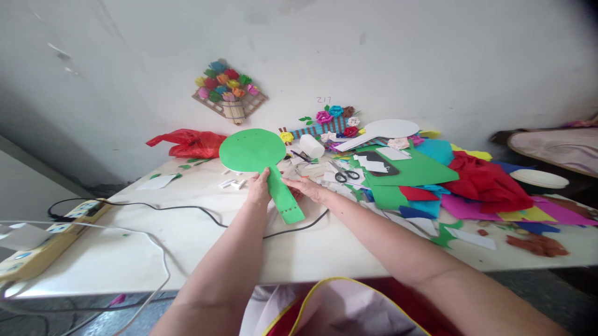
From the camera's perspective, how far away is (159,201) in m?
0.417

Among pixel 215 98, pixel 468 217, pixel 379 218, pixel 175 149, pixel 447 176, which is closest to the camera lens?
pixel 379 218

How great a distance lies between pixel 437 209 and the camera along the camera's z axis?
1.091 ft

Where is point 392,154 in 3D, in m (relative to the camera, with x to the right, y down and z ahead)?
(0.348, -0.055, 0.517)

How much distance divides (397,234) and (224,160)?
1.408 feet

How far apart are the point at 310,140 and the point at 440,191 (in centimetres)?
47.3

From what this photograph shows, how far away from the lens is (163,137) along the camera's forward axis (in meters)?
0.636

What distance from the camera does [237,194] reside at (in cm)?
42.3

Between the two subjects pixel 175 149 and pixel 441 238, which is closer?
pixel 441 238

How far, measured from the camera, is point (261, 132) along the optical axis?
453mm

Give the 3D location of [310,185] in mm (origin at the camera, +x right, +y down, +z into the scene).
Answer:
(36, 56, 322)

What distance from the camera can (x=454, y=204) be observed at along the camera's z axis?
0.335m

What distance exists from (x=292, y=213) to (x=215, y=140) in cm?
55.7

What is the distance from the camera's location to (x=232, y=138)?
0.454 metres

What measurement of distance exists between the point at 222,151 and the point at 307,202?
11.90 inches

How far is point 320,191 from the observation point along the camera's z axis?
31.4 centimetres

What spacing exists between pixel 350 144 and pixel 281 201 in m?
0.421

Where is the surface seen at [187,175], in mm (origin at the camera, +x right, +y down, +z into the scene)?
(-394, 45, 542)

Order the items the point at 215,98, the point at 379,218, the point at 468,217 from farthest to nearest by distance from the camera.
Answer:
the point at 215,98
the point at 468,217
the point at 379,218

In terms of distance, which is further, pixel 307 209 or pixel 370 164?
pixel 370 164

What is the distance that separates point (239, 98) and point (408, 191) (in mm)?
738

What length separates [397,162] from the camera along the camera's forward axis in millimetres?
473
